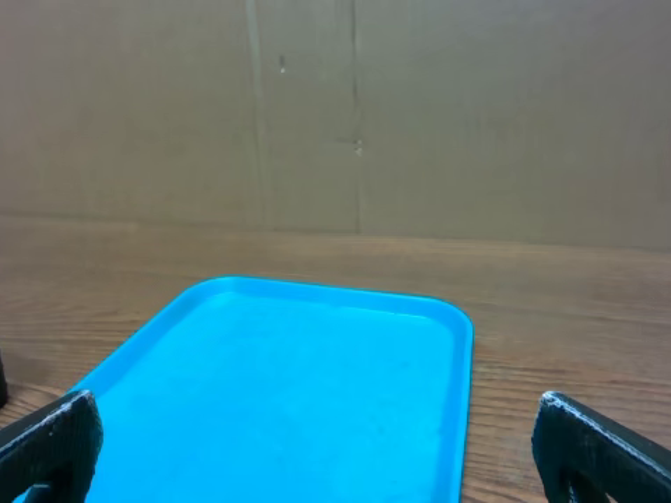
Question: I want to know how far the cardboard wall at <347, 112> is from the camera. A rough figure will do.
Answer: Seen from the camera, the cardboard wall at <347, 112> lies at a depth of 58 centimetres.

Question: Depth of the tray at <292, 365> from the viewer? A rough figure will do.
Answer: The camera is separated from the tray at <292, 365> by 39 centimetres.

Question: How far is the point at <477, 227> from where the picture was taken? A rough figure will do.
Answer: From where the picture was taken, the point at <477, 227> is about 59 centimetres away.

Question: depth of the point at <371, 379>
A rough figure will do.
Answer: The range from the camera to the point at <371, 379> is 37 centimetres.

